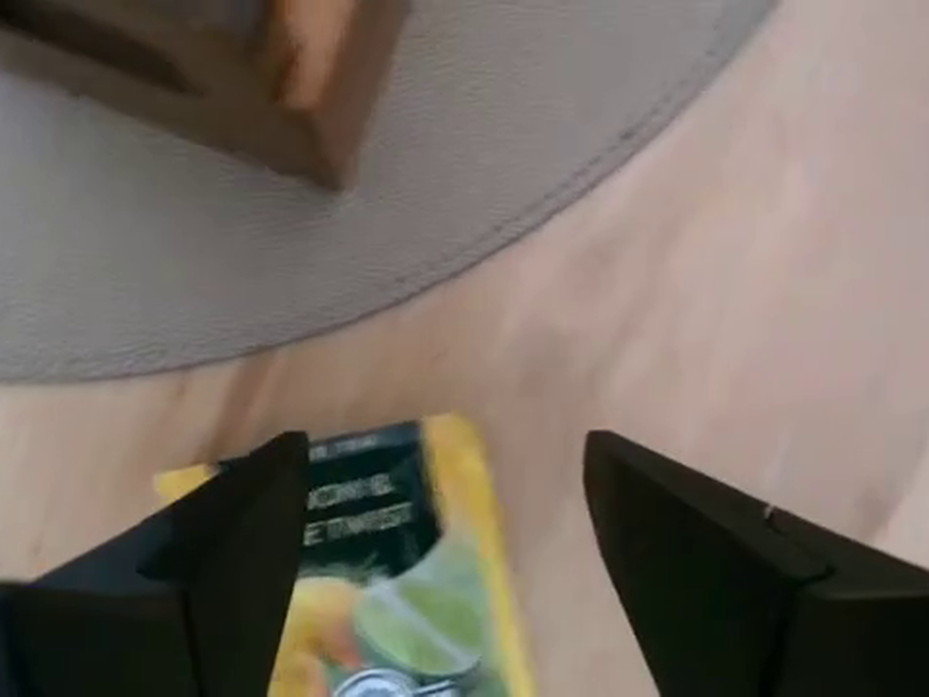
To face the yellow-green tea sachet @ (372, 564) head-on, the hand should translate 1 in left and 1 in down.
